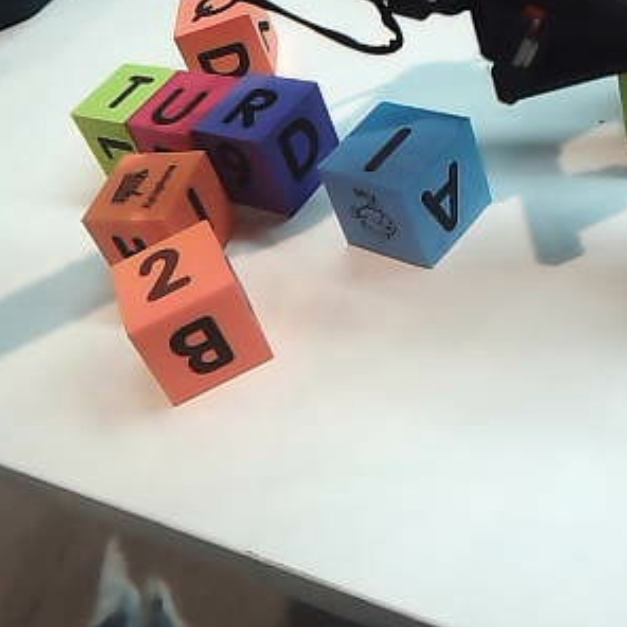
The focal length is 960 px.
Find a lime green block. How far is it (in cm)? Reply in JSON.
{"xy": [100, 117], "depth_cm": 55.1}
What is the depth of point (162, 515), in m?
0.39
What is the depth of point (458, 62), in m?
0.54
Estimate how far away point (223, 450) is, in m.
0.40
